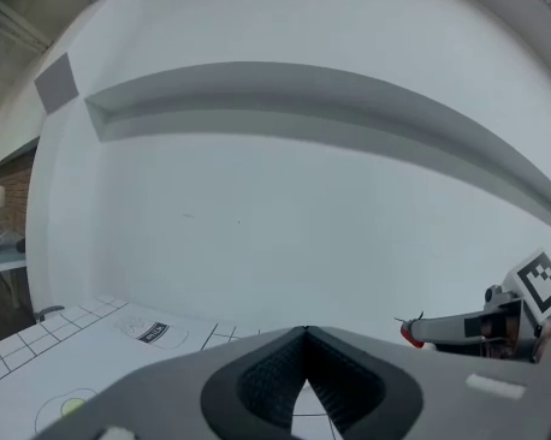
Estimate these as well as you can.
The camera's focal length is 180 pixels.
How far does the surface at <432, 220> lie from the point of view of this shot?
483 mm
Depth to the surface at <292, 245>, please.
535 mm
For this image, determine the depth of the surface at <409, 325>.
150 mm
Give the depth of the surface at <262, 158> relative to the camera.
561 mm
